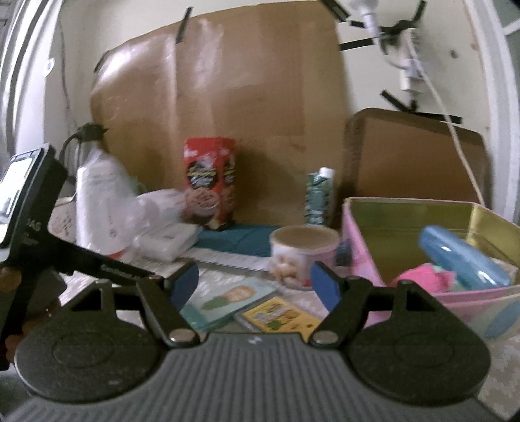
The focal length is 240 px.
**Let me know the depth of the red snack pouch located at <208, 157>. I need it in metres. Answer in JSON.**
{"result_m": 0.466}

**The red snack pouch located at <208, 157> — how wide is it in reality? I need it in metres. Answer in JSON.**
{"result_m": 0.103}

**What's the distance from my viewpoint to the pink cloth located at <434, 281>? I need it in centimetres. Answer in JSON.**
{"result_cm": 15.1}

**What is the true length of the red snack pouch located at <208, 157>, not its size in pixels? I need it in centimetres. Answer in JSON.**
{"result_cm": 18.2}

